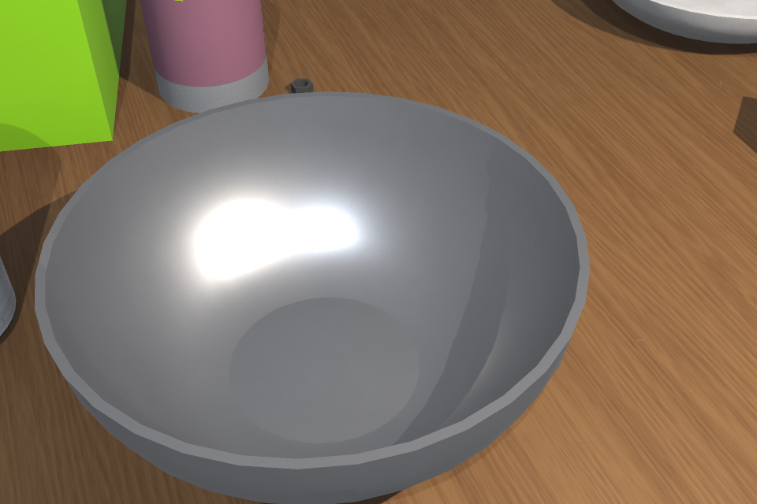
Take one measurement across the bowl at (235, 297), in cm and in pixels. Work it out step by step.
Physical size ≈ 16.0 cm
Edge pixels: (35, 297), (585, 297)
Size in the image = 585 - 35 = 550 px
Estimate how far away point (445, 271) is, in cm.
34.6
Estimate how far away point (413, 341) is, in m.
0.335
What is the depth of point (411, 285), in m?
0.351
